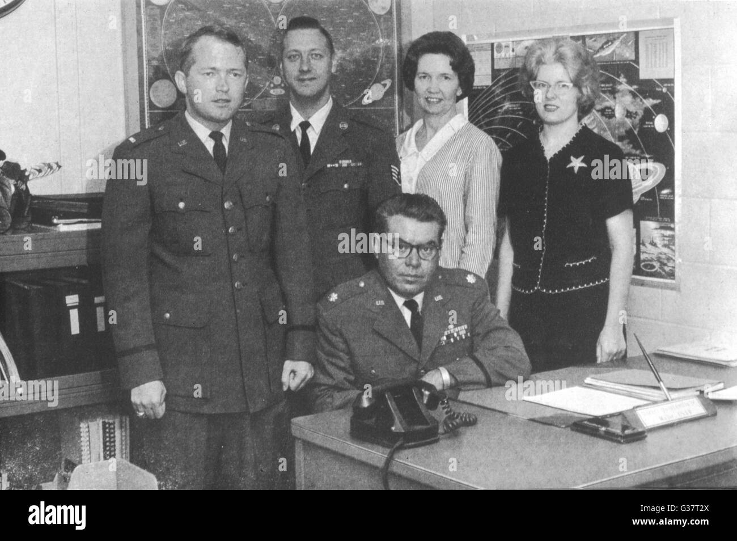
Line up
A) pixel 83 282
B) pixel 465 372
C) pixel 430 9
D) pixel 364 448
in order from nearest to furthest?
pixel 364 448 → pixel 465 372 → pixel 83 282 → pixel 430 9

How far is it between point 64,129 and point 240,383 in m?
0.99

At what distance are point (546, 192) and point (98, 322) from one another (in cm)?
136

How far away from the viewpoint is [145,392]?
7.07 ft

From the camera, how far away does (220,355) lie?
229cm

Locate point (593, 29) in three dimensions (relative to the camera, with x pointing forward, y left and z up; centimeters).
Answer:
(274, -71, 76)

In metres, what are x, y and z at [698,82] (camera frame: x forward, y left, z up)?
(2.46, -0.94, 0.53)

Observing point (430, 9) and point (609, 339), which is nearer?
point (609, 339)

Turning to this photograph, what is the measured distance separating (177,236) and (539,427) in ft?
3.39

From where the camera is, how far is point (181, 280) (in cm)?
221

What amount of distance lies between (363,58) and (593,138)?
3.28ft

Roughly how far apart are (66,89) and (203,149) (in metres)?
0.66

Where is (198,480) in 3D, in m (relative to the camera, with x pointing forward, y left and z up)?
(2.29, 0.45, -0.55)

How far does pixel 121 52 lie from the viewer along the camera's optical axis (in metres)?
2.70

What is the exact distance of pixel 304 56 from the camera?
8.44ft

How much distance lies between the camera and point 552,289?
254 centimetres

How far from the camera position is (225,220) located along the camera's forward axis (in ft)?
7.31

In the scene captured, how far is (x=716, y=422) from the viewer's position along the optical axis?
5.73ft

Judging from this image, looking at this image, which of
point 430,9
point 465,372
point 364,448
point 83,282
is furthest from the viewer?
point 430,9

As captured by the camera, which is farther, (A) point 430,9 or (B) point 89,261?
(A) point 430,9

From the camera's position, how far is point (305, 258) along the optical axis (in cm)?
228

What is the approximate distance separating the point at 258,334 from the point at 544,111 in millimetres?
1068

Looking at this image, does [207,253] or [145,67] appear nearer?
[207,253]
